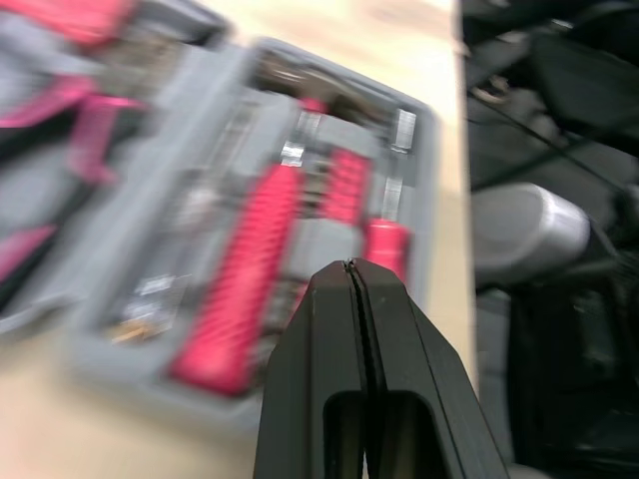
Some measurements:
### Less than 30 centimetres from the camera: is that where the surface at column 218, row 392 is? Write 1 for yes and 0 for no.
1

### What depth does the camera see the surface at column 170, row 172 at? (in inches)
7.0 inches.

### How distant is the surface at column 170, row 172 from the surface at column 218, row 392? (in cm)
Roughly 9.8 centimetres.

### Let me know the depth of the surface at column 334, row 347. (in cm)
Around 6.3 centimetres.

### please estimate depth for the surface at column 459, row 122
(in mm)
Looks like 290 millimetres.

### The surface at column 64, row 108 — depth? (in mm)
Somewhere near 182 millimetres.

